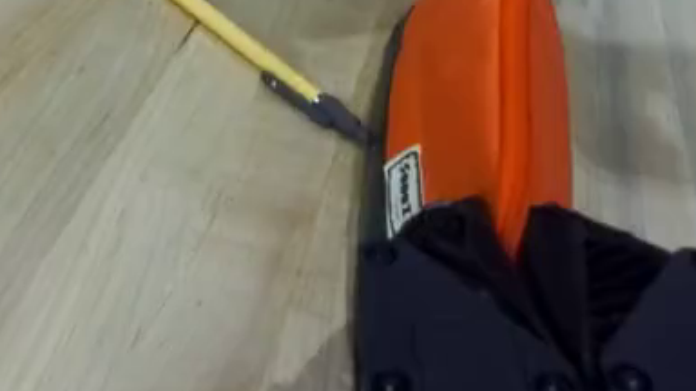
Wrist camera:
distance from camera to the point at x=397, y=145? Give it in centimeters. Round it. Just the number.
26
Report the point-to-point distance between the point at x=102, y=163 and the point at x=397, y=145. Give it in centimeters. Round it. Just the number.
12
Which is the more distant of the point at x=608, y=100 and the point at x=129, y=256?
point at x=608, y=100
